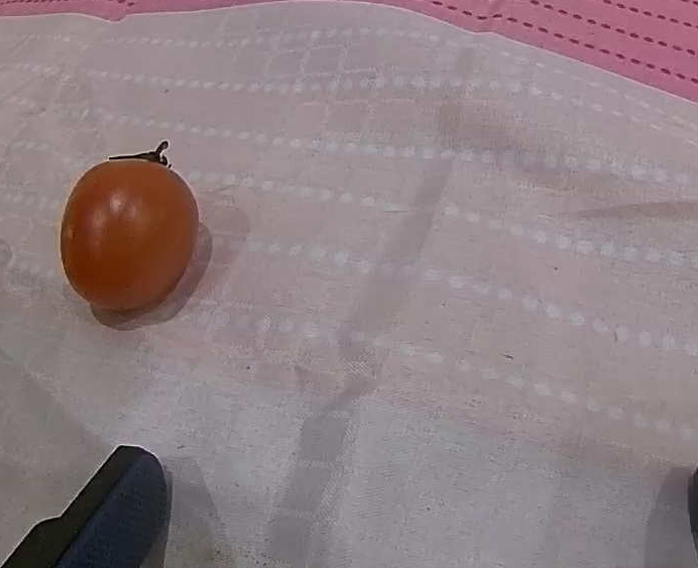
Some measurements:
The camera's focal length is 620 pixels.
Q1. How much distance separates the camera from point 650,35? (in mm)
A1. 190

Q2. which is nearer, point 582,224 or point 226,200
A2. point 582,224

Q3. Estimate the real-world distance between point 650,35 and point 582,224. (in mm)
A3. 105

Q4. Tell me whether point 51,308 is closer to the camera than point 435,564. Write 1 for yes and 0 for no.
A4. 0

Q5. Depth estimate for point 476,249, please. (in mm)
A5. 138

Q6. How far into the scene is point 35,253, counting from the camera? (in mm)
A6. 156

